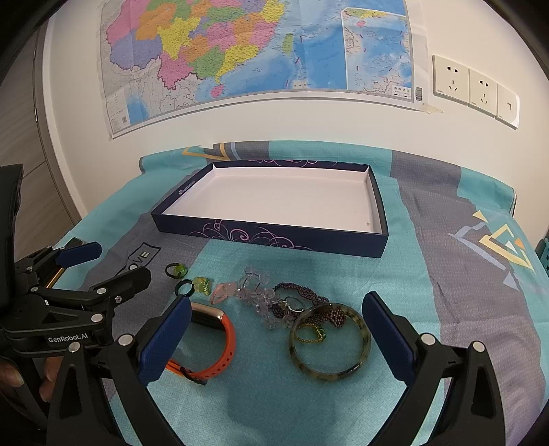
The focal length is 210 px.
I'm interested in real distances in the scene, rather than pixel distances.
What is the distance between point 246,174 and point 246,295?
0.26m

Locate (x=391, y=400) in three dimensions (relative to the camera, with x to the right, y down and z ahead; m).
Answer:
(0.080, 0.113, 0.096)

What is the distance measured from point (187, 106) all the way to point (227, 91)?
4.70 inches

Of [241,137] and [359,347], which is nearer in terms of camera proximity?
[359,347]

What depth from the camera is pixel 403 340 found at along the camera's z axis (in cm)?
6.5

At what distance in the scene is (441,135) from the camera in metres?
0.29

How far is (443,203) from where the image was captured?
0.868ft

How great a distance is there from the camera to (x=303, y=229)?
0.663 feet

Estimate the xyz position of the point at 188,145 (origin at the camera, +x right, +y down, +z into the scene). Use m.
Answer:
(-0.234, -0.245, 0.490)

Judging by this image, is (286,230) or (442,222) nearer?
(286,230)

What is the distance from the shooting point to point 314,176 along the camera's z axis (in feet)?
1.14

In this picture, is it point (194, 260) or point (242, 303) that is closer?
point (242, 303)

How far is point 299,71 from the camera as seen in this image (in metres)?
0.31

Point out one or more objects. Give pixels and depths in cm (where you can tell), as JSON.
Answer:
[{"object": "box", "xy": [275, 237], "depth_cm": 22.0}, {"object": "bangle", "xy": [329, 343]}]

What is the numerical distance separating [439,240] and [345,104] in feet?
0.97

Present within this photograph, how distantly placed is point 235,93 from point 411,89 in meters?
0.36

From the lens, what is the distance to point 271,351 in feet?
0.47

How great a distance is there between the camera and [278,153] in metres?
0.42
